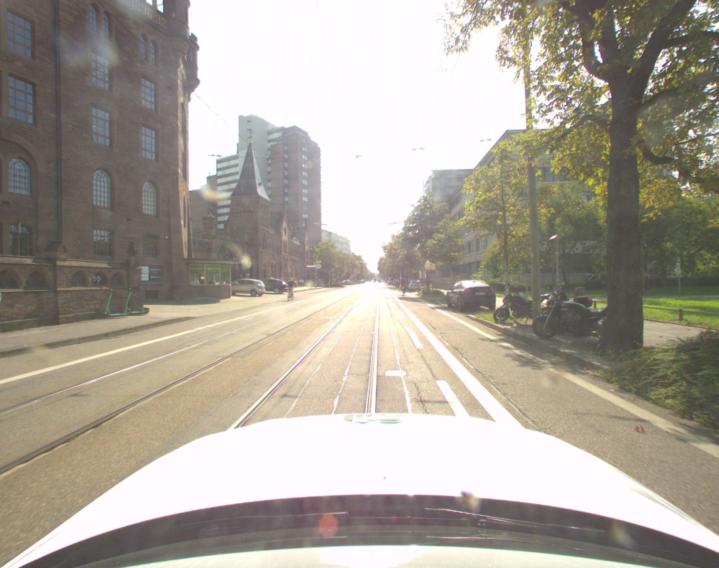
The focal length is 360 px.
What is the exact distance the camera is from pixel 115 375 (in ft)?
19.5

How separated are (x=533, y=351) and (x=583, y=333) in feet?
5.37

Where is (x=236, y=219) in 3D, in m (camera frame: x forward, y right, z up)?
(45.44, -15.58, 8.16)

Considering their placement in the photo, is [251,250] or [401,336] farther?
[251,250]

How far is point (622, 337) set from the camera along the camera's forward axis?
6.77m

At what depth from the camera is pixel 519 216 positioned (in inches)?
514

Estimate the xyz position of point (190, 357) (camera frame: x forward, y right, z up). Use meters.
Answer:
(7.23, -3.38, -1.47)

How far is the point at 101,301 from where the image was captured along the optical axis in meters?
14.4

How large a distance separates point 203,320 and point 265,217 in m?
34.7

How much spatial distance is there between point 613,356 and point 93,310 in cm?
1679

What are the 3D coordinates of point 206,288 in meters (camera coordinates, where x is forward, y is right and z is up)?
(28.48, -12.12, -0.33)

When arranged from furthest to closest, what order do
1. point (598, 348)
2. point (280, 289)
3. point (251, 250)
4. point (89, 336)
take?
point (251, 250) > point (280, 289) > point (89, 336) > point (598, 348)

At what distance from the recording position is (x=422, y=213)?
35.6 m

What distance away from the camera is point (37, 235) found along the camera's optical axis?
19.7 m

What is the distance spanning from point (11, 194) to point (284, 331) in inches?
747

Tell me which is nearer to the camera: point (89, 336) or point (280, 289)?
point (89, 336)

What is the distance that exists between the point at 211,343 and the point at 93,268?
28.3 ft

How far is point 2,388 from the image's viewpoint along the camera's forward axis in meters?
5.39

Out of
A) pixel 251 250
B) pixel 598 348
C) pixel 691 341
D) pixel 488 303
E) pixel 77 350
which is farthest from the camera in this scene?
pixel 251 250

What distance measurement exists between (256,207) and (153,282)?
71.2 ft

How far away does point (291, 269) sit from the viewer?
6172cm

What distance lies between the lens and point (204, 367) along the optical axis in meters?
6.57

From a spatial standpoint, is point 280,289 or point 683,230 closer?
point 683,230
